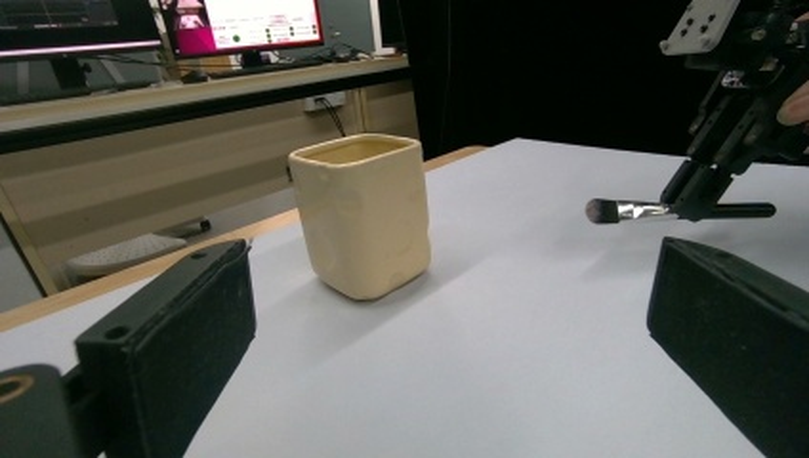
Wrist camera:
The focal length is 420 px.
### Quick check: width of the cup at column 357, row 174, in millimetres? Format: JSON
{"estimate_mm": 94}

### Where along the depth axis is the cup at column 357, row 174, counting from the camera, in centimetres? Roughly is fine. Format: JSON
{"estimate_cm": 27}

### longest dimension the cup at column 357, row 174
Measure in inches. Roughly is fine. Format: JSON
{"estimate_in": 5}

